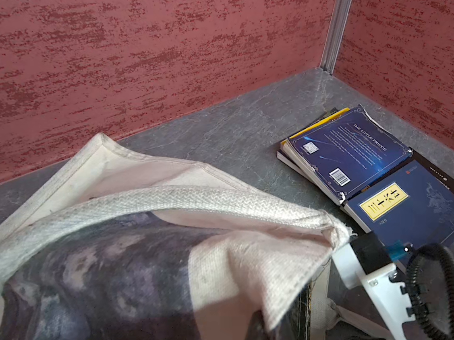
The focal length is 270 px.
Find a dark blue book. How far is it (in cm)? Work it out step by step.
Pixel: (350, 150)
Endpoints: (331, 121), (374, 181)
Size in the image = √((374 − 331)² + (181 − 121)²) = 74 px
Physical size ≈ 14.3 cm
Depth = focal length × physical size / size in the image = 270 × 14.3 / 74 = 52.2 cm
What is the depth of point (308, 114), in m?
0.668
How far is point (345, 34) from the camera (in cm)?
81.1
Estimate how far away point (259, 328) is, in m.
0.079
